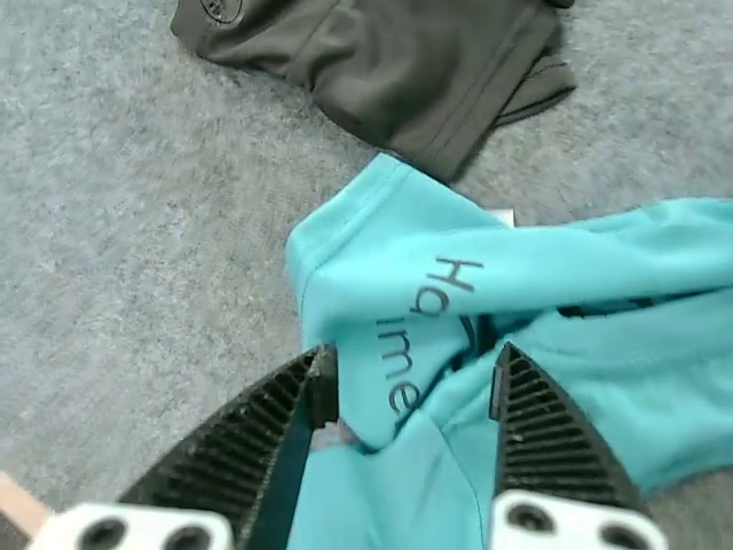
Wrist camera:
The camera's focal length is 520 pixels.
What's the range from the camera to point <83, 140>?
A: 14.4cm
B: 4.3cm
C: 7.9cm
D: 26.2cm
D

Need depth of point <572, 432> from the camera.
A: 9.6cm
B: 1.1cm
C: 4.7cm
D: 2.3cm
A

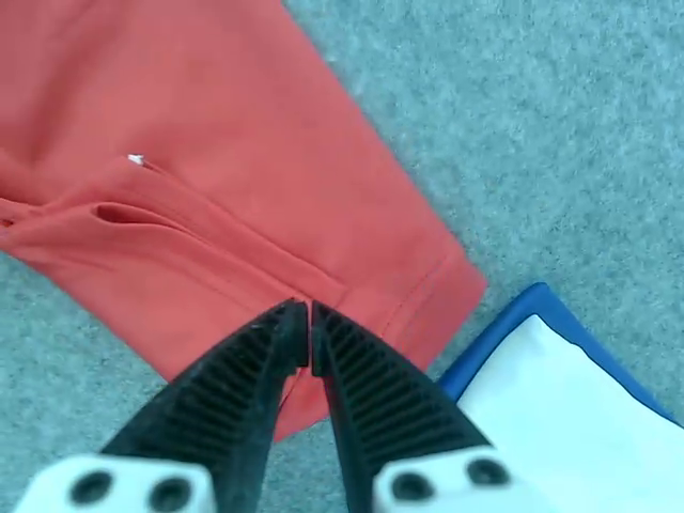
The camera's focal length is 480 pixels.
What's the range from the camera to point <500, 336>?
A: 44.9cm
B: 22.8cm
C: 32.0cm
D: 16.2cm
B

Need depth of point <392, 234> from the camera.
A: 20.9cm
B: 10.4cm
A

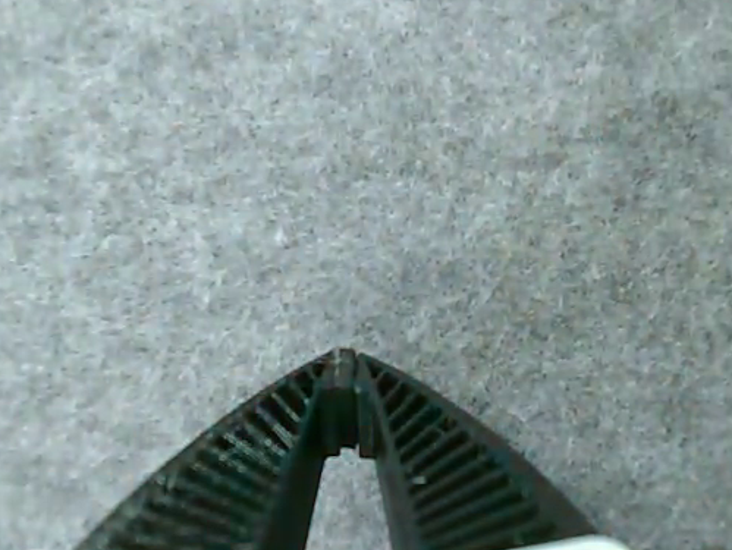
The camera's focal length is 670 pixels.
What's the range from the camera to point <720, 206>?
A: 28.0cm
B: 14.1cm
B

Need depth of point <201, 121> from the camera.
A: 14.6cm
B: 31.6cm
A

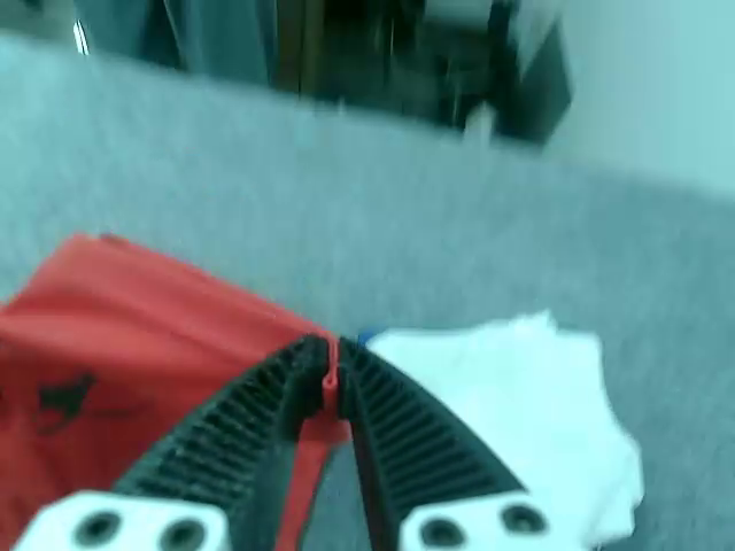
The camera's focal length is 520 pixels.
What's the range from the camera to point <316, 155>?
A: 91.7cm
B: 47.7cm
B

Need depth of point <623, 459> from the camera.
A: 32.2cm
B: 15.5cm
A

